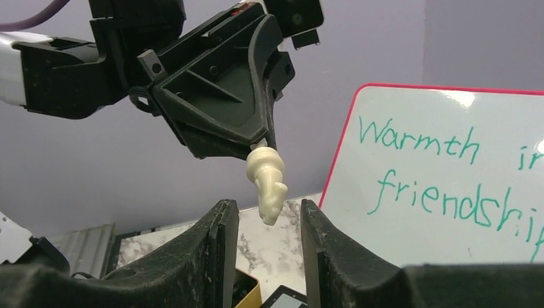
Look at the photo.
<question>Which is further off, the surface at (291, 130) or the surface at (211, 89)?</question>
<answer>The surface at (291, 130)</answer>
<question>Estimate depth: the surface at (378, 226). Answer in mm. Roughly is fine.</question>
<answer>~514 mm</answer>
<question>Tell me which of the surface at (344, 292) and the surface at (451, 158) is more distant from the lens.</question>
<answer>The surface at (451, 158)</answer>
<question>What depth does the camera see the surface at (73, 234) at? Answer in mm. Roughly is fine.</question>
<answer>~701 mm</answer>
